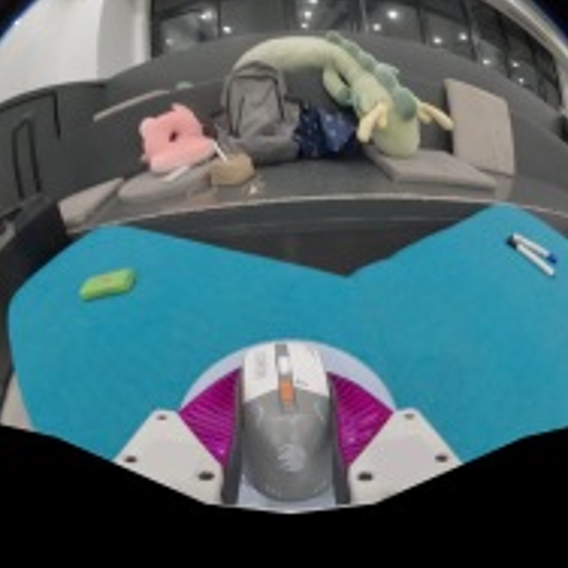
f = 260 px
Looking at this photo, is the point at x=155, y=288 or the point at x=243, y=222 farther from where the picture was taken? Reply in plain English.
Answer:
It would be the point at x=243, y=222.
For this image, determine the depth of the point at x=146, y=131. I need it in millimetres. Reply in plain English.
Answer:
Estimated at 855 mm.
From this vantage point, how far off is the point at x=185, y=255 (millimetres)? Reply in plain English.
Answer:
The depth is 467 mm.
So how far away from us is the point at x=188, y=270 in this picture (millimetres)? Reply in plain English.
Answer:
Its depth is about 424 mm.
